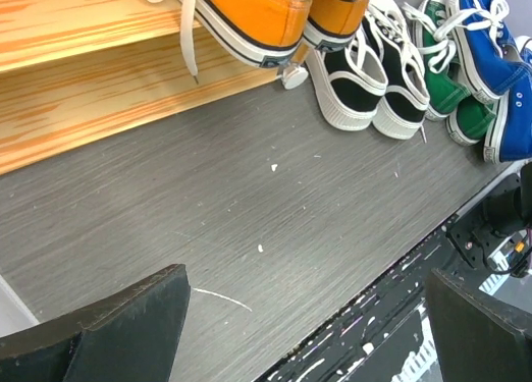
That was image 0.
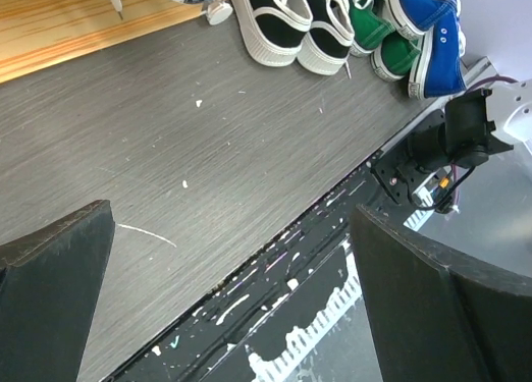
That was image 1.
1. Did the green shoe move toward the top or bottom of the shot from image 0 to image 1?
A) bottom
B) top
B
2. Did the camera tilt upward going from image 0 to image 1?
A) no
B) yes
A
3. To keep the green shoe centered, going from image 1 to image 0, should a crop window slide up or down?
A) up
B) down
B
